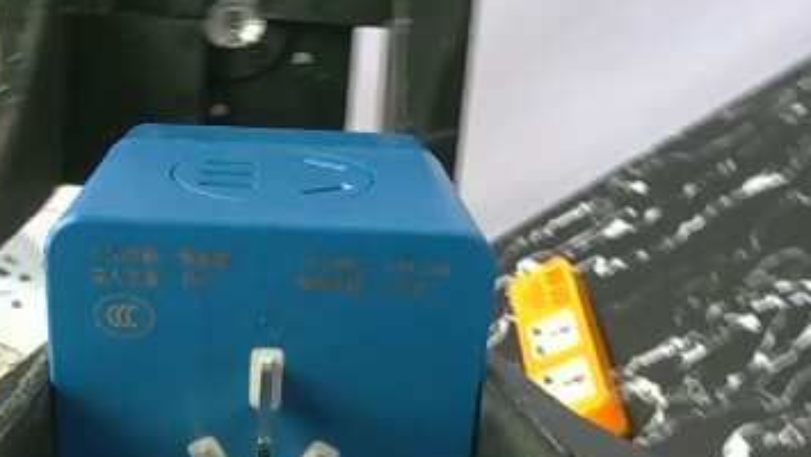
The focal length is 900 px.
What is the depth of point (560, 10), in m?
0.764
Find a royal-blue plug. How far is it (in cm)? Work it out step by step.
Position in the image: (275, 293)
Opposite edges: (51, 350), (482, 371)
Apparent span = √((482 - 51)² + (371 - 350)²) = 432 px
Physical span ≈ 5.9 cm
Depth = focal length · physical span / apparent span = 900 · 5.9 / 432 = 12.3 cm
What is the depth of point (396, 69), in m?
0.210
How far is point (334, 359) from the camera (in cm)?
12.1
